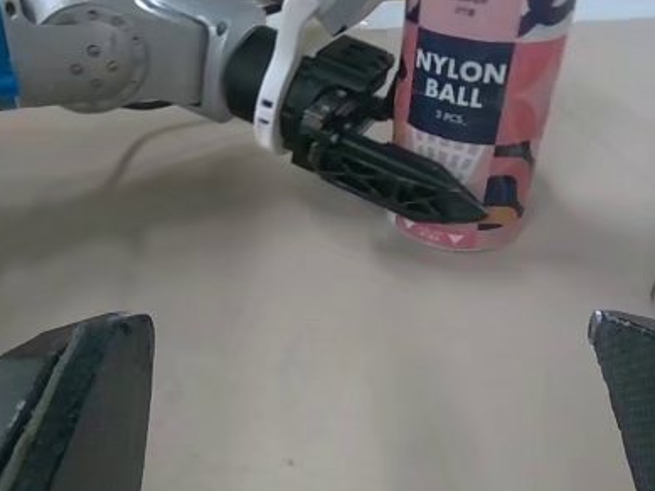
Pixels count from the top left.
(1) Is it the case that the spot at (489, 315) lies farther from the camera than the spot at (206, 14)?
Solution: No
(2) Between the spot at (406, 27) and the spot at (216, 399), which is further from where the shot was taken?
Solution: That would be the spot at (406, 27).
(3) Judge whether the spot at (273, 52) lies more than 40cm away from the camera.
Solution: No
